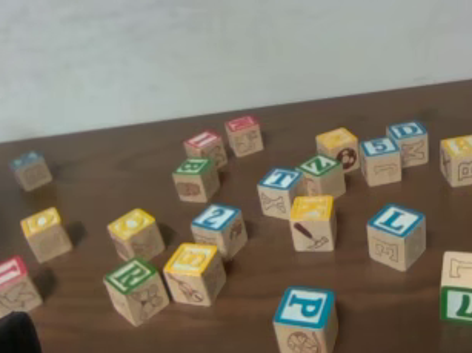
estimated depth of the green block at (466,303) ... 28.9 centimeters
the green-faced cube at (134,284) width (real) ... 3.8 centimeters
more distant of the yellow-topped cube at (463,149) / the green-faced cube at (134,284) ... the yellow-topped cube
